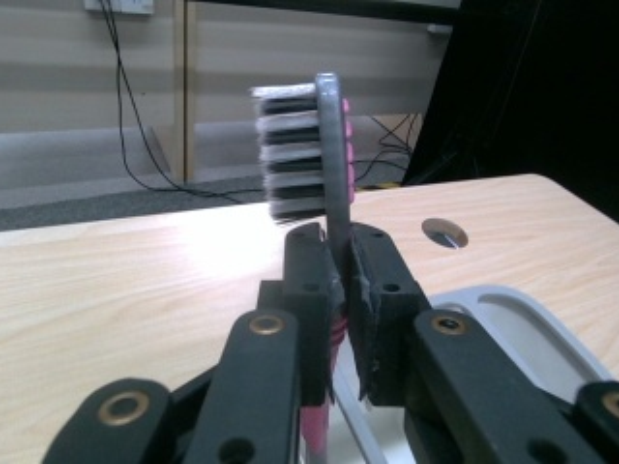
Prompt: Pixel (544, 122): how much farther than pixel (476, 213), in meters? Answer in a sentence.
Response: Pixel (544, 122) sits 0.79 m further back.

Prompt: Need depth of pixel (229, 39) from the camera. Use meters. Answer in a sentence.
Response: It's 1.31 m away.

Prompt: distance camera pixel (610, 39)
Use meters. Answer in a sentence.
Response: Its depth is about 1.08 m.

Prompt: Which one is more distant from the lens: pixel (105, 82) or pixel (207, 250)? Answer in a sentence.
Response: The farther one is pixel (105, 82).

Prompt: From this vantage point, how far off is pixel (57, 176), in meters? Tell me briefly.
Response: Looks like 1.43 m.

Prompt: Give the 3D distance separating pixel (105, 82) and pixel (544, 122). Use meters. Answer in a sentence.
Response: I'd say 1.31 m.

